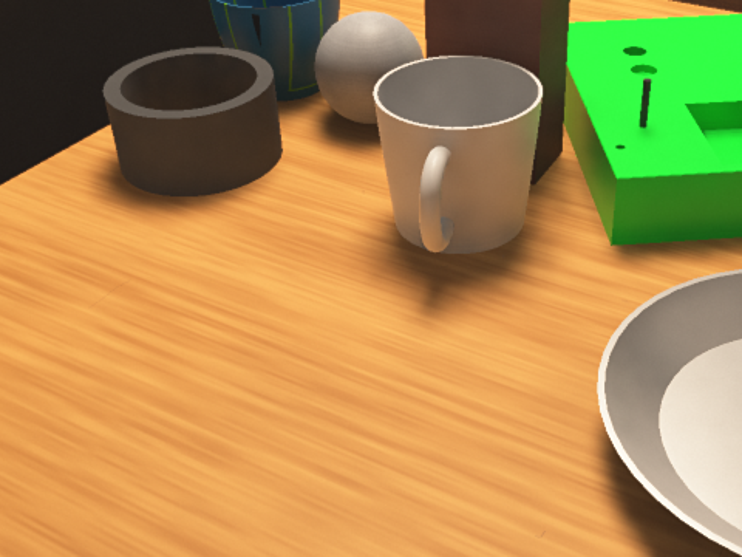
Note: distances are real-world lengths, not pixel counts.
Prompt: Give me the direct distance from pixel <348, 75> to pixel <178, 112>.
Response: about 10.2 centimetres

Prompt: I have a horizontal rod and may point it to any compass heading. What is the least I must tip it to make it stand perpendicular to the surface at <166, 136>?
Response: about 0°

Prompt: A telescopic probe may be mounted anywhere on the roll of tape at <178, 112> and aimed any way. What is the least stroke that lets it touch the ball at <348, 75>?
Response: about 2.8 centimetres

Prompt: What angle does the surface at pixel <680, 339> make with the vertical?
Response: about 54°

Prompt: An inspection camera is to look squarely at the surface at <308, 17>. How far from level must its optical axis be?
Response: about 5°

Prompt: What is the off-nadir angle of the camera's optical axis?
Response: about 55°

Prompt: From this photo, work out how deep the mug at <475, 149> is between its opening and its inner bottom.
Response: about 7.1 centimetres

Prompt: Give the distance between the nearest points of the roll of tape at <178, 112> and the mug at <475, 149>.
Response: about 8.1 centimetres

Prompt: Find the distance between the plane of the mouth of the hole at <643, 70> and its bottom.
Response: about 0.5 centimetres

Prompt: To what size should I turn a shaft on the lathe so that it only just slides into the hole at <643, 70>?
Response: about 1.6 centimetres

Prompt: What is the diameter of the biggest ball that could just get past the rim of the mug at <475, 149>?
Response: about 7.9 centimetres

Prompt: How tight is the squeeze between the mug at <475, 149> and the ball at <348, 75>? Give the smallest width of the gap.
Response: about 5.8 centimetres

